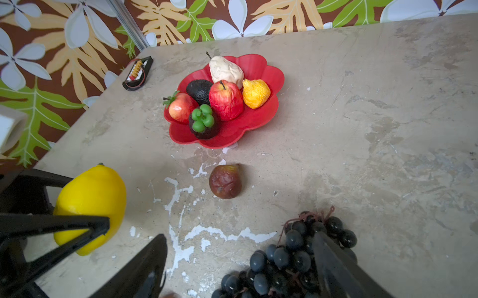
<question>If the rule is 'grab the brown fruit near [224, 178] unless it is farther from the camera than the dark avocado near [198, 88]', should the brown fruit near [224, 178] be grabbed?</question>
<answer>yes</answer>
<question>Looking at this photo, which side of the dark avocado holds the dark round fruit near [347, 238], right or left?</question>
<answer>right</answer>
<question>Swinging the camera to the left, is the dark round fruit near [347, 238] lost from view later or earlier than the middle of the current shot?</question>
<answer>earlier</answer>
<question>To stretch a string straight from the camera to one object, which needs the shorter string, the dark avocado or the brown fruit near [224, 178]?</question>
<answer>the brown fruit</answer>
